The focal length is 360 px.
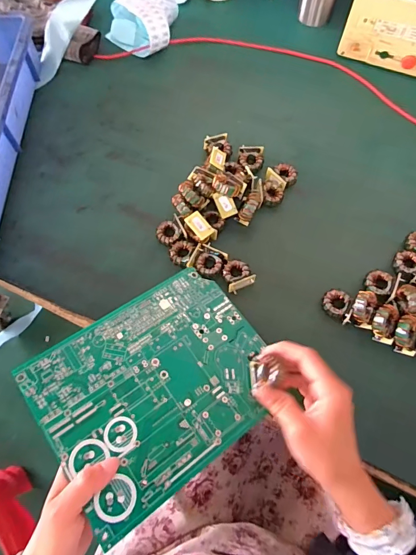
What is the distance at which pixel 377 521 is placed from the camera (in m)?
0.31

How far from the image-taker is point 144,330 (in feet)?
1.27

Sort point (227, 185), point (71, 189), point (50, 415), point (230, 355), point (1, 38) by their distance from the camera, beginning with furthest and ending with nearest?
point (1, 38)
point (71, 189)
point (227, 185)
point (230, 355)
point (50, 415)

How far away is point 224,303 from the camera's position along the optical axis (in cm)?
41.5

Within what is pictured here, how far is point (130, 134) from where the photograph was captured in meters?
0.55

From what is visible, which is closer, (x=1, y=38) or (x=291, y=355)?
(x=291, y=355)

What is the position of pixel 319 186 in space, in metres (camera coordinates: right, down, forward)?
(0.156, -0.128, 0.513)

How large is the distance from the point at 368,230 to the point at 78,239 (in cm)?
38.7

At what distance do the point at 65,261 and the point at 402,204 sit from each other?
456mm

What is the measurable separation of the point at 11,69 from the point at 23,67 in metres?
0.03

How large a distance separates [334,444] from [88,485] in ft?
0.69

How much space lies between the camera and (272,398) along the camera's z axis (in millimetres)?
347

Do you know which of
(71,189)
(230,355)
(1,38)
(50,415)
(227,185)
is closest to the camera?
(50,415)

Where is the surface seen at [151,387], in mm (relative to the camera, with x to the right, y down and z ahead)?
(-56, 109, 362)

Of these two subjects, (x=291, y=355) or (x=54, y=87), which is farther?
(x=54, y=87)

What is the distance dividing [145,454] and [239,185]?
1.062 feet

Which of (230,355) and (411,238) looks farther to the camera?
(411,238)

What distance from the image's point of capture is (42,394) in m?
0.34

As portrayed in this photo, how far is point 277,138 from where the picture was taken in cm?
55.1

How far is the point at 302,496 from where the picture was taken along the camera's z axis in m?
0.53

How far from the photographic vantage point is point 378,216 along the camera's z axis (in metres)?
0.49

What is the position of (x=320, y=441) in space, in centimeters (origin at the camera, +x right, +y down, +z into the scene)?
(9.6, 14.0, 31.7)

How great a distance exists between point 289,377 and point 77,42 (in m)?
0.61
